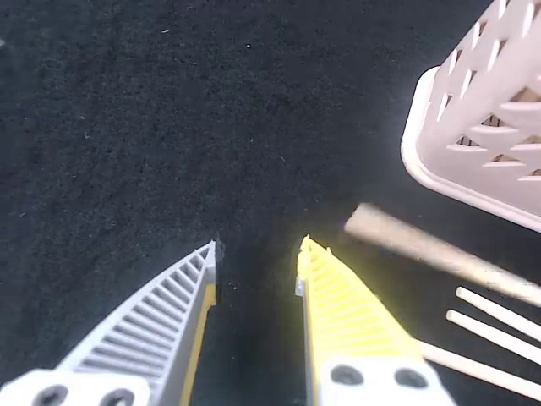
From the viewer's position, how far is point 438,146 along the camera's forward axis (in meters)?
0.168

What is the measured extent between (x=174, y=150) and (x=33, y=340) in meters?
0.090

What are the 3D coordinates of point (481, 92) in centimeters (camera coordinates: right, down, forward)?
(7.9, -3.7, 13.8)

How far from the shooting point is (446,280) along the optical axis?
168 mm

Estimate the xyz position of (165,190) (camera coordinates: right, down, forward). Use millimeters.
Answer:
(-41, -3, 164)

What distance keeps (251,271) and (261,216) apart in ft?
0.080

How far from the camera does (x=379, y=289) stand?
0.162 metres

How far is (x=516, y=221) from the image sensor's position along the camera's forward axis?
18.0cm

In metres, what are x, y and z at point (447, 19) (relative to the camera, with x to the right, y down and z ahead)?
(0.110, -0.105, 0.227)

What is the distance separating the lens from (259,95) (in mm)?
189

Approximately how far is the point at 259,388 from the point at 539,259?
0.140 meters

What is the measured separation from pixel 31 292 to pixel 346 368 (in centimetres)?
12.0

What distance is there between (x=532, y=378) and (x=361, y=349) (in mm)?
120

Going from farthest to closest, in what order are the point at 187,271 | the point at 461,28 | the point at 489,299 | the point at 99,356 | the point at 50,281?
the point at 461,28, the point at 489,299, the point at 50,281, the point at 187,271, the point at 99,356

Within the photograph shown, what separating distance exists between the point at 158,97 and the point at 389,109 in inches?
4.51

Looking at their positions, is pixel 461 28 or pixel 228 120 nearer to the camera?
pixel 228 120

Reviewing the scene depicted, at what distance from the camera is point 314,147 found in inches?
7.20

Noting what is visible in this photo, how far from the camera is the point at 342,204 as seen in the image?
175 millimetres

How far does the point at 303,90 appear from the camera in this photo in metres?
0.194

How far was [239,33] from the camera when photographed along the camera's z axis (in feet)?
0.657

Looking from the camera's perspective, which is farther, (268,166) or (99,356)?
(268,166)

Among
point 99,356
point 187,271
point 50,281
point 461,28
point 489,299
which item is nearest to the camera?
point 99,356

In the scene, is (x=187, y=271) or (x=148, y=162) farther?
(x=148, y=162)
